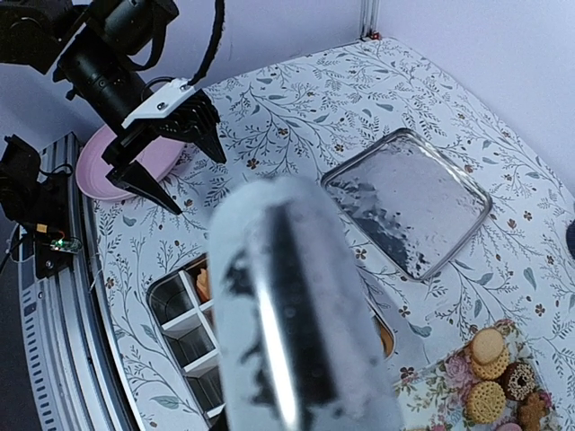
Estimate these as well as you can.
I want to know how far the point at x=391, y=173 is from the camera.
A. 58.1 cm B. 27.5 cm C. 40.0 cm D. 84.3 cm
C
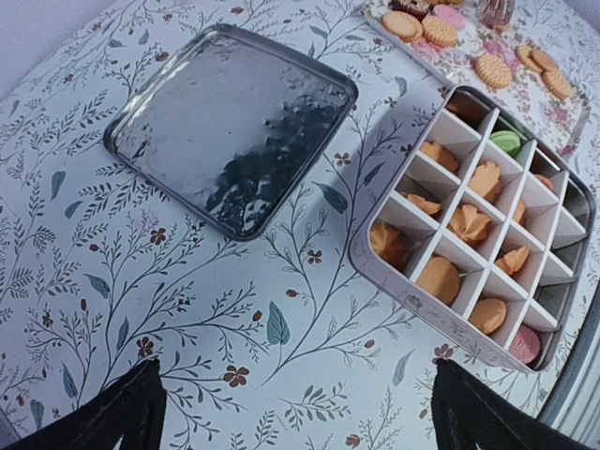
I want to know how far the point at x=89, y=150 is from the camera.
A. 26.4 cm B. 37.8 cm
A
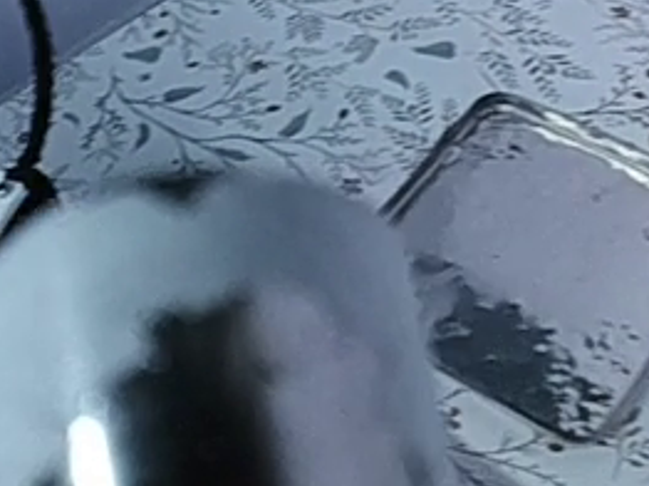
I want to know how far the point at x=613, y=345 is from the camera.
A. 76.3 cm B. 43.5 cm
B
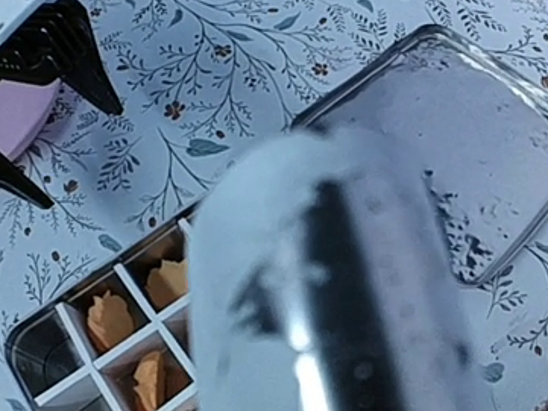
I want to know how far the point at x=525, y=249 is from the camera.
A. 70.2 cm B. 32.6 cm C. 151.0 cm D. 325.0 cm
B
